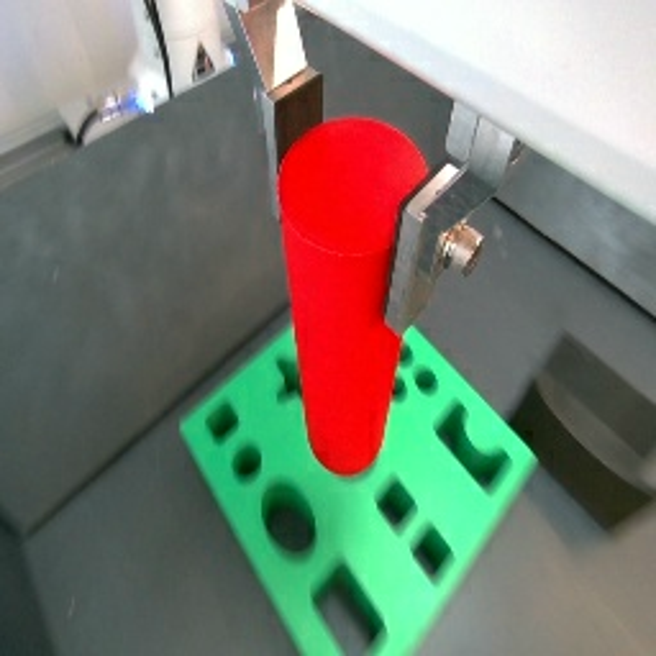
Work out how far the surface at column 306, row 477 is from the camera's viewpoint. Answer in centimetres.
34 cm.
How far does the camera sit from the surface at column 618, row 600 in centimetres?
35 cm.
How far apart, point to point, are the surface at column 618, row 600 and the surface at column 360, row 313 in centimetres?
36 cm.
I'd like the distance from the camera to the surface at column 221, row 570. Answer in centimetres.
36 cm.
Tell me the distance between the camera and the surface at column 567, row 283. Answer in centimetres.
52 cm.
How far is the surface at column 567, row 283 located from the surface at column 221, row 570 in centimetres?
49 cm.
